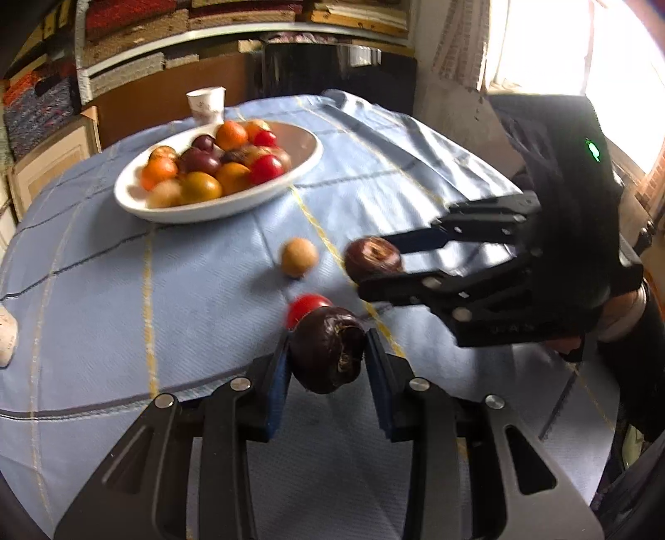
> Give me the range from the camera to the spot at pixel (408, 130). Reply in plain English.
That's 43 centimeters.
> How far off is the spot at pixel (395, 102) from whoever took this picture? Reply in plain English.
129 centimeters from the camera.
> Which is closer: the spot at pixel (324, 452), the spot at pixel (166, 227)? Reply in plain English.
The spot at pixel (324, 452).
> Checking: how far is the spot at pixel (380, 99) from my camera right now? Reply in plain English.
Somewhere near 124 centimeters.
> Distance from camera to the spot at pixel (509, 209): does it exceed 10 centimeters? Answer yes or no.
yes
> So how far away from us is the spot at pixel (395, 353) in this picture? Reply in plain English.
Around 15 centimeters.
> Distance between the spot at pixel (509, 209) and the spot at pixel (380, 99) please
Reply in plain English.
Around 149 centimeters.
